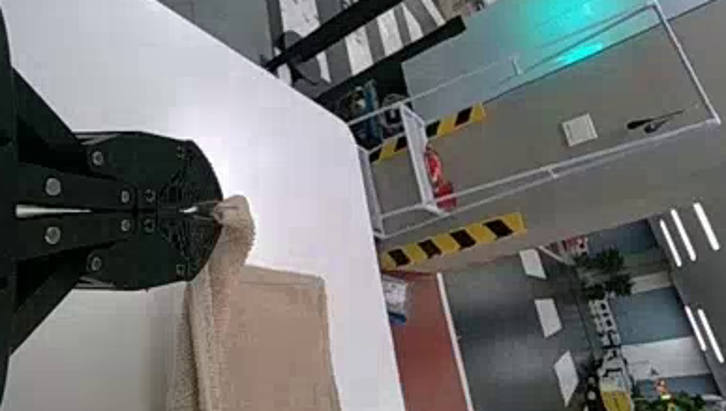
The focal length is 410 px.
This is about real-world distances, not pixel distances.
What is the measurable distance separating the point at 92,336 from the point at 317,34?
184.5 centimetres

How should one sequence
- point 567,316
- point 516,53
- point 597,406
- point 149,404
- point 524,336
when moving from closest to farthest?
point 149,404
point 516,53
point 524,336
point 597,406
point 567,316

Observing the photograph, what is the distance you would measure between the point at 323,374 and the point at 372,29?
358.7 cm

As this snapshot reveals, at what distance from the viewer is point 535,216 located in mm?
1921

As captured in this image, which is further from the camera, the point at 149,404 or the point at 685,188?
the point at 685,188

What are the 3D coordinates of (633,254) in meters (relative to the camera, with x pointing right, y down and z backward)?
(8.239, 1.493, -12.410)

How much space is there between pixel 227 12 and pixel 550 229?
1.916 metres

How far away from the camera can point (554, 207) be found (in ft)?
6.171

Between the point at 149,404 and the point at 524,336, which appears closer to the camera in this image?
the point at 149,404

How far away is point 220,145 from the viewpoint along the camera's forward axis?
1.333ft

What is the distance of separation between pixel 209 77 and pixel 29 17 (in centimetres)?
15.7

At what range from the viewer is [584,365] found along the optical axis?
8158 millimetres

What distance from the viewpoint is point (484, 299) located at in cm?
391.8

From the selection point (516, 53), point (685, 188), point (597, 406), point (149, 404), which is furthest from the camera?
point (597, 406)

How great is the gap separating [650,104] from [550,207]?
59.0 cm

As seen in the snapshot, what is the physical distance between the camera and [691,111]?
1.662 metres

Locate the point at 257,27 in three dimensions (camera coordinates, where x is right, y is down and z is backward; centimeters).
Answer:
(-53.5, -90.7, -206.1)

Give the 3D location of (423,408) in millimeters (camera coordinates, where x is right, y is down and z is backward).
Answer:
(334, 1134, -2252)

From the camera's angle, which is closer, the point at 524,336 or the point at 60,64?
the point at 60,64

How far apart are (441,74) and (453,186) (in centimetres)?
68.4

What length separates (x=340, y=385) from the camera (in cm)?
44.1

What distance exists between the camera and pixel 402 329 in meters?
2.346

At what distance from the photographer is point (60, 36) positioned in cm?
30.5
